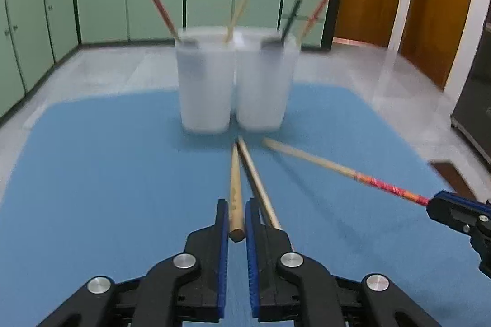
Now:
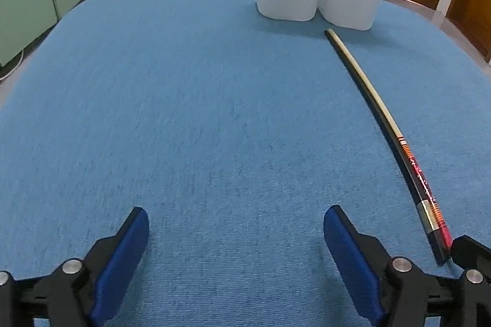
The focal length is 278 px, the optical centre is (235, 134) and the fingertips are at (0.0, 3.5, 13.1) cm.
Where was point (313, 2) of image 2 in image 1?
[226, 115]
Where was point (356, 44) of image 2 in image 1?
[262, 149]
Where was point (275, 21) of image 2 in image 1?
[195, 135]
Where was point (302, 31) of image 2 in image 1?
[217, 143]
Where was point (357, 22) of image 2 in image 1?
[268, 123]
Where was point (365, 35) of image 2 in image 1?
[276, 134]
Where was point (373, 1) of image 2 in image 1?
[280, 103]
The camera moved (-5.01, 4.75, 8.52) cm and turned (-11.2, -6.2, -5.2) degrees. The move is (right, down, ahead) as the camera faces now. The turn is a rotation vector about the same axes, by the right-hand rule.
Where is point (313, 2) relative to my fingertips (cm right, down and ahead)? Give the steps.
Match in image 1: (226, 115)
Lens distortion: too large to triangulate
Depth by eye: about 26.4 cm
Right of the camera: about 8.3 cm
Down from the camera: about -14.2 cm
Offset = (right, down, depth) - fingertips = (8.3, -14.2, 26.4) - (0.0, 3.5, 13.1) = (8.3, -17.7, 13.3) cm
Would closing now pinch that exact spot? no
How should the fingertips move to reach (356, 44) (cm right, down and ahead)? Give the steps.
Match in image 1: (262, 149)
Lens distortion: too large to triangulate
Depth by eye: about 25.7 cm
Right of the camera: about 12.5 cm
Down from the camera: about -9.4 cm
Offset = (right, down, depth) - fingertips = (12.5, -9.4, 25.7) - (0.0, 3.5, 13.1) = (12.5, -12.9, 12.6) cm
Would closing now pinch that exact spot? no
